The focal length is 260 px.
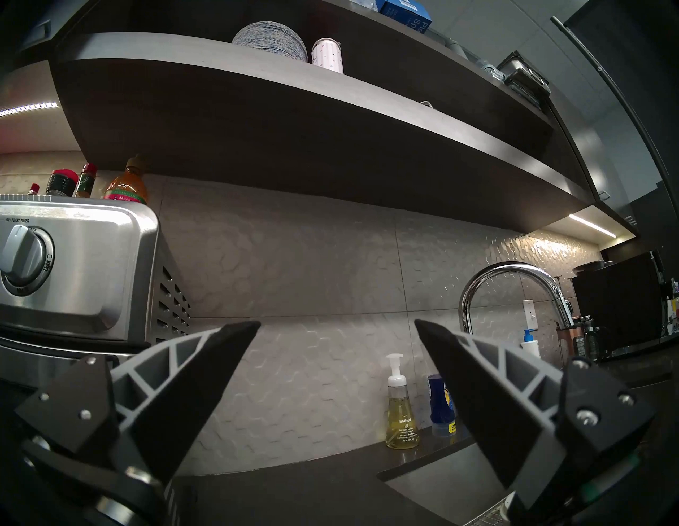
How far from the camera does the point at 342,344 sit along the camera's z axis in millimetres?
596

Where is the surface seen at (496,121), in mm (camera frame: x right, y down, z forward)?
(645, -545, 941)

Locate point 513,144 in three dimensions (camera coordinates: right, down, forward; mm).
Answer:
(815, -514, 1069)

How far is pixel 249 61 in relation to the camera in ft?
1.15

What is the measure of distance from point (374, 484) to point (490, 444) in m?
0.45

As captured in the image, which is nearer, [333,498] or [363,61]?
[333,498]

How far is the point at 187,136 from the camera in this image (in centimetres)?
43.6

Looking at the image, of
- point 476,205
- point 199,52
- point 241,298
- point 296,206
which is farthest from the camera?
point 476,205

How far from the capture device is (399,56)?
68.1cm

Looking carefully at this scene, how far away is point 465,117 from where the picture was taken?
91.9cm

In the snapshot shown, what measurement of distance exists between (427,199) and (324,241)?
339 millimetres

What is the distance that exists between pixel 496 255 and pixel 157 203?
3.619 feet

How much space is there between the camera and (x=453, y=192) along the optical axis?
2.365 ft

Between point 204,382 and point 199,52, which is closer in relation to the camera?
point 204,382

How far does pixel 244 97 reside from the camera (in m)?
0.38

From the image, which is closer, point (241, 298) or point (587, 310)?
point (241, 298)

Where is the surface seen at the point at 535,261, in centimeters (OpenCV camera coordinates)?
(90.3, 2.0, 107.1)

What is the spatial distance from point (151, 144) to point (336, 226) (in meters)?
0.45

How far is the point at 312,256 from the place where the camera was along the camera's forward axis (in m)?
0.63

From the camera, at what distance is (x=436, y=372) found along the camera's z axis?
2.206ft

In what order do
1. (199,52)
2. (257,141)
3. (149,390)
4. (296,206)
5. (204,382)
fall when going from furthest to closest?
(296,206) > (257,141) > (199,52) > (204,382) > (149,390)

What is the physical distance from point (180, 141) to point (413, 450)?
2.537 feet

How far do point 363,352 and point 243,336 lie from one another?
1.823ft
